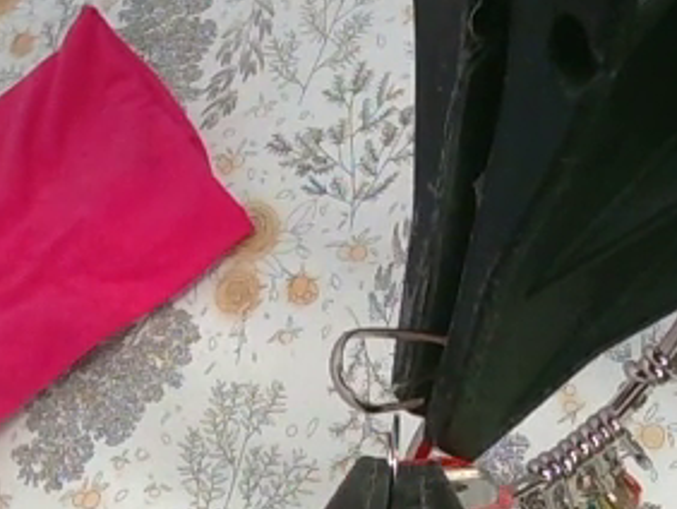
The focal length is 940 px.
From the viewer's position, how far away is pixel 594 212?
5.36 inches

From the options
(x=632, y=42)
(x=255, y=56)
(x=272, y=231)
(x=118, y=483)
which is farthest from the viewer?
(x=255, y=56)

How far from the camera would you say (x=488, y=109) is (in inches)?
5.14

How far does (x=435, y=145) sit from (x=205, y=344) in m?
0.41

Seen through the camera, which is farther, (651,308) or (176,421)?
(176,421)

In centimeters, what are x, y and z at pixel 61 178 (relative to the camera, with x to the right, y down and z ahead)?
(-17.2, -4.6, 60.5)

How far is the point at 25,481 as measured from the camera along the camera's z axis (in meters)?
0.53

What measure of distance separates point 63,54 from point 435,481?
1.891ft

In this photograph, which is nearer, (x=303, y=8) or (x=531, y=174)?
(x=531, y=174)

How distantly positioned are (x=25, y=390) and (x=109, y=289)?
7.4cm

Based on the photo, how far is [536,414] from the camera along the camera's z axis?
18.31 inches

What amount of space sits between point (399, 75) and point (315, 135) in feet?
0.21

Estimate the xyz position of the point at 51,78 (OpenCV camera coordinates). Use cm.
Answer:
(-18.7, -11.4, 64.2)

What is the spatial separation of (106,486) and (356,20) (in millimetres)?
329

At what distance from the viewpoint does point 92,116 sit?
623 mm

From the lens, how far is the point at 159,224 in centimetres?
56.6

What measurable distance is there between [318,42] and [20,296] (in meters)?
0.24

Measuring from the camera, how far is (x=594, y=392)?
1.518 ft

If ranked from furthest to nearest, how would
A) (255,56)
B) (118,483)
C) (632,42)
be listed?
(255,56)
(118,483)
(632,42)

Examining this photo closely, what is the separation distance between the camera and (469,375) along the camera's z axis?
14.6 cm

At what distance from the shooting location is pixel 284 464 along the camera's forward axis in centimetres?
49.1

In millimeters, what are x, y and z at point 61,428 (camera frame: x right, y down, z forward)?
(-158, 100, 537)
